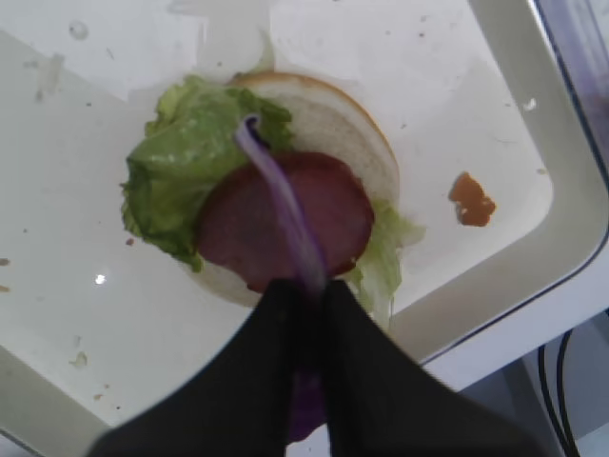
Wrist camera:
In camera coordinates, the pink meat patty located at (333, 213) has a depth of 151 millimeters.
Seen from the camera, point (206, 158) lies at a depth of 142 millimeters.
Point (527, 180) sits 198 millimeters from the camera.
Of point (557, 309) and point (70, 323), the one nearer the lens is point (70, 323).
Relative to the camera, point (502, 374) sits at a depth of 354 millimeters.
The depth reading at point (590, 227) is 192 millimeters.
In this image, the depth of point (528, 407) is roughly 365 millimeters.
